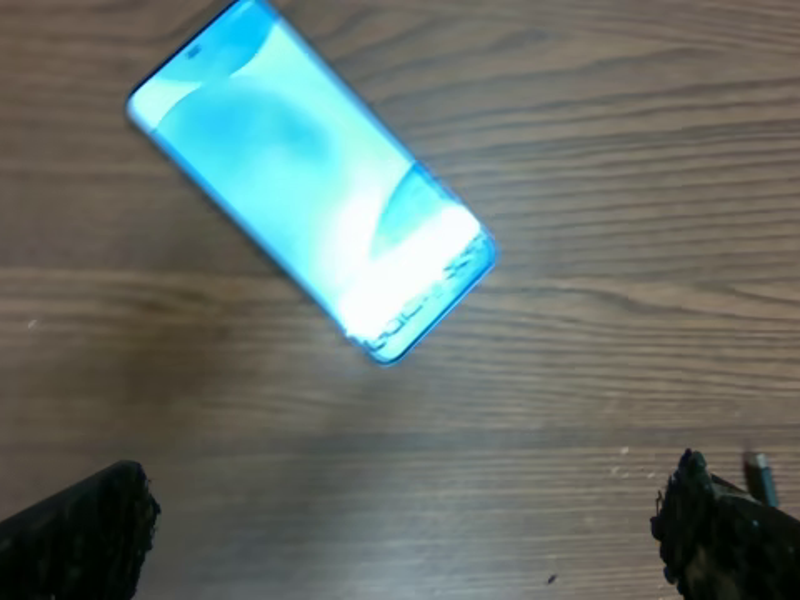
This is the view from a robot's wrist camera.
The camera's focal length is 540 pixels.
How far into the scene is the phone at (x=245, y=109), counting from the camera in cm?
22.4

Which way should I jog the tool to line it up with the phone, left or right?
left

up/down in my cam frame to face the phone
up

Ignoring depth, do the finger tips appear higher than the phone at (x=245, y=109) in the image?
no

